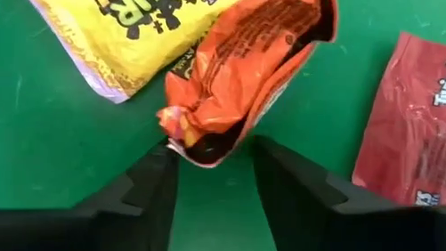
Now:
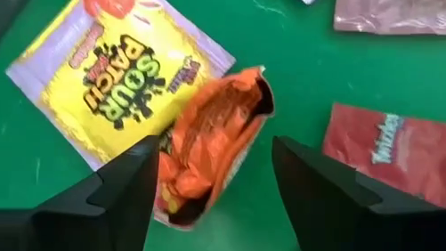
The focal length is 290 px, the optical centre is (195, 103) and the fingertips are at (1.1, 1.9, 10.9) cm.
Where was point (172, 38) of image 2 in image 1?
out of view
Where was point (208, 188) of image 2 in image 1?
[236, 122]
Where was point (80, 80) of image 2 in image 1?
out of view
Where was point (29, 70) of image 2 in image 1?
out of view
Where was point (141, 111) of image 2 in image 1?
[165, 19]
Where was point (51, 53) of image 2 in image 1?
out of view
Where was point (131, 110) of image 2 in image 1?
[152, 16]
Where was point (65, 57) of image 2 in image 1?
out of view
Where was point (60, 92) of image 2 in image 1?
out of view
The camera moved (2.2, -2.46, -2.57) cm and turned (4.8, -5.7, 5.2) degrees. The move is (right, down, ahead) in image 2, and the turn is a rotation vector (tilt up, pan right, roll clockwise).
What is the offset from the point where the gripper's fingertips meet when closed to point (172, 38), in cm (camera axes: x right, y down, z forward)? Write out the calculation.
Same point in image 1: out of view, so can't triangulate
Estimated depth ≈ 13.7 cm
Right of the camera = (x − centre x) × depth ÷ focal length = (172 − 195) × 13.7 ÷ 290 = -1.1 cm
Down from the camera = (y − centre y) × depth ÷ focal length = (38 − 103) × 13.7 ÷ 290 = -3.1 cm
From the fingertips = (right, down, depth) − fingertips = (-1.1, -3.1, 13.7) − (1.1, 1.9, 10.9) = (-2.2, -5.0, 2.8) cm
Between the fingers? no
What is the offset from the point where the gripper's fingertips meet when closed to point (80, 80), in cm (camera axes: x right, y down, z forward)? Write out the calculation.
Same point in image 1: out of view, so can't triangulate
Estimated depth ≈ 14.0 cm
Right of the camera = (x − centre x) × depth ÷ focal length = (80 − 195) × 14.0 ÷ 290 = -5.6 cm
Down from the camera = (y − centre y) × depth ÷ focal length = (80 − 103) × 14.0 ÷ 290 = -1.1 cm
From the fingertips = (right, down, depth) − fingertips = (-5.6, -1.1, 14.0) − (1.1, 1.9, 10.9) = (-6.7, -3.0, 3.1) cm
Between the fingers? no
